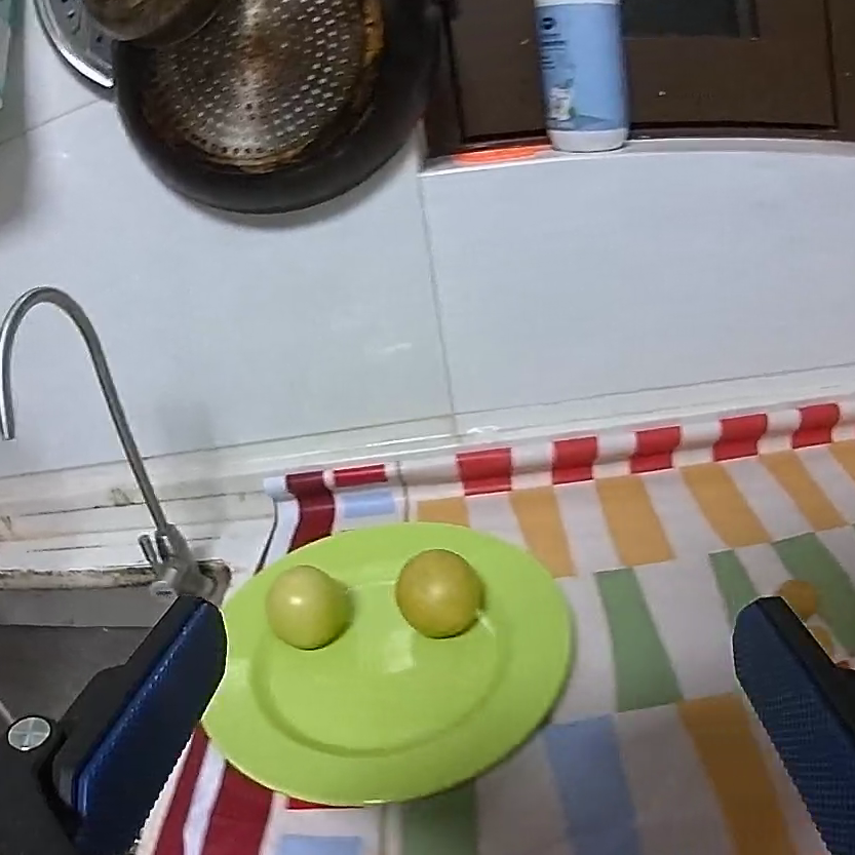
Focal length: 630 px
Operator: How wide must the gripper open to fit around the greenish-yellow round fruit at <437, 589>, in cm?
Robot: Around 5.1 cm across.
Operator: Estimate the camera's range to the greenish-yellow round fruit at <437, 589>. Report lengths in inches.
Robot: I'd estimate 13.5 in.
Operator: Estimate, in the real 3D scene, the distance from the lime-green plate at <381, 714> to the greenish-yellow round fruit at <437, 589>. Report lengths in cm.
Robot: roughly 7.7 cm
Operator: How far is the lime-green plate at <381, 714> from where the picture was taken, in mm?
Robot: It's roughly 310 mm from the lens.
